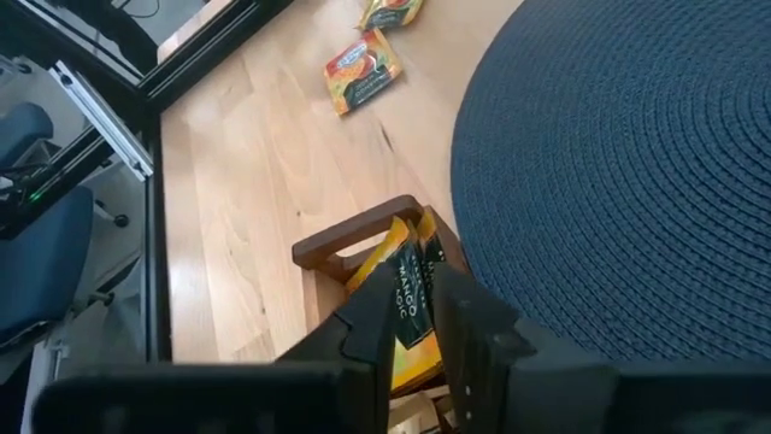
The approach-axis offset between the TCP and the orange-yellow packet at column 415, row 271 is 4.5 cm.
